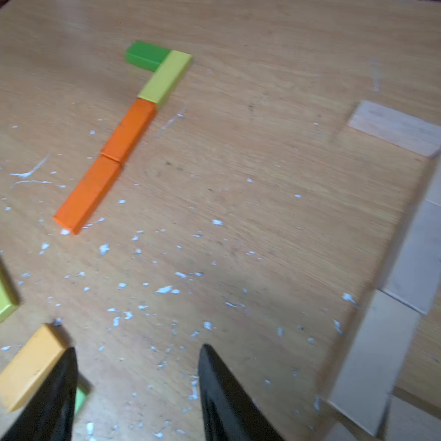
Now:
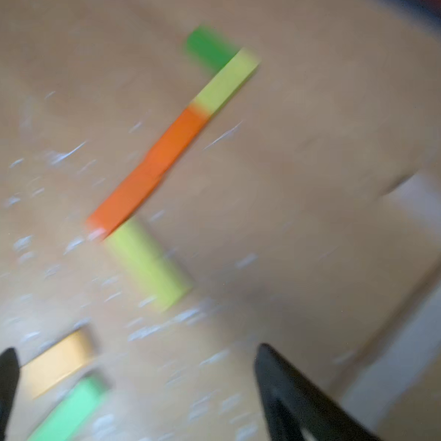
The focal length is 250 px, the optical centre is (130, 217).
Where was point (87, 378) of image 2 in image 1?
hidden
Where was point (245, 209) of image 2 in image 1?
[204, 176]
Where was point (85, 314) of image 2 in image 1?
[59, 314]
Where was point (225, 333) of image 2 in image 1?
[208, 302]
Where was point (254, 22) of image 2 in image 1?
[183, 29]
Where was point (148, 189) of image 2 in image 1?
[105, 179]
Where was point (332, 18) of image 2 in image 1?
[252, 8]
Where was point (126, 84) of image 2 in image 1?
[78, 102]
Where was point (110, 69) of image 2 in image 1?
[64, 95]
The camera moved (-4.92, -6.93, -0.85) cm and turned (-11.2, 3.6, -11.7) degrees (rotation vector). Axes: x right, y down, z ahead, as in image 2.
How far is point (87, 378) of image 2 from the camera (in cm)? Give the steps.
Match in image 1: hidden, so can't triangulate
Estimated depth: about 23.1 cm
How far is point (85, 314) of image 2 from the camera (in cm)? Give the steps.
Match in image 1: (59, 314)
Lens distortion: small, but non-square pixels can throw off triangulation
Estimated depth: about 25.2 cm
